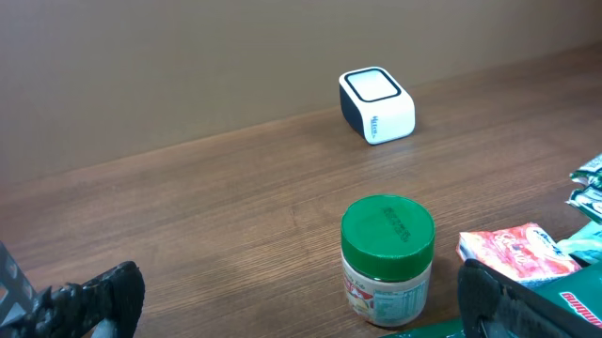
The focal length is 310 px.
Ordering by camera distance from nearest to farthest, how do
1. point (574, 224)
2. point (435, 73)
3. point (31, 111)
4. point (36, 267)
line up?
1. point (574, 224)
2. point (36, 267)
3. point (31, 111)
4. point (435, 73)

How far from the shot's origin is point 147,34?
496 millimetres

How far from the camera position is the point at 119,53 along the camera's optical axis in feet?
1.63

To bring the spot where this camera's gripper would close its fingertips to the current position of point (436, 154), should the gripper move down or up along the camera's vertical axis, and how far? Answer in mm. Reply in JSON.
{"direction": "up", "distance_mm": 56}

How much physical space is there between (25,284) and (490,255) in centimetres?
36.8

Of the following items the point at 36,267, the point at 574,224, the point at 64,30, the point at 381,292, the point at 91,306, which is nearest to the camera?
the point at 91,306

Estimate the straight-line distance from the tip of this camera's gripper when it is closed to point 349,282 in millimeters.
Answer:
150

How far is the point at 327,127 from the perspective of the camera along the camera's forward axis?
56.7cm

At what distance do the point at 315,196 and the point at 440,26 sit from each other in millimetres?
486

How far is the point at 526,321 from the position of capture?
0.07 meters

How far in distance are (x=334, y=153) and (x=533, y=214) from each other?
0.26 meters

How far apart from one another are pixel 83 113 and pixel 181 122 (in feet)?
0.53

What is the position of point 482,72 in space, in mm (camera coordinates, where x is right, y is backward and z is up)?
(409, -691, 222)

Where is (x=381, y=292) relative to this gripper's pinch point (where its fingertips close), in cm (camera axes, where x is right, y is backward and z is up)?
(5.6, -11.7, -5.2)

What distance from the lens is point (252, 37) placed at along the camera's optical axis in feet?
1.77

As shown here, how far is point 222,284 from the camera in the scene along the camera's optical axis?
0.975 ft

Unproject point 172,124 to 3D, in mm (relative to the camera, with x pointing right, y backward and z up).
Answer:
(-247, -579, 86)

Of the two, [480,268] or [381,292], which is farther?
[381,292]

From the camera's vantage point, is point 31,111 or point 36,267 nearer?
point 36,267

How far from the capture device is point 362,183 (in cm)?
40.5

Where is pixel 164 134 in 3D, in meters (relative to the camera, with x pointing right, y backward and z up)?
(-0.266, -0.583, 0.067)

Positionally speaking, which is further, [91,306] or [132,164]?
[132,164]

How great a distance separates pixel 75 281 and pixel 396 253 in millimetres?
341

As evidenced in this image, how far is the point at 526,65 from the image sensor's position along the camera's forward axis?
2.290ft

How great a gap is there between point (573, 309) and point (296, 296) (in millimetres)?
203

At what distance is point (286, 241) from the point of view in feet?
1.10

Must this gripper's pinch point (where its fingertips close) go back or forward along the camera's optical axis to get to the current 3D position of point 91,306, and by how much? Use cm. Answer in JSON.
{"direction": "back", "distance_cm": 2.4}
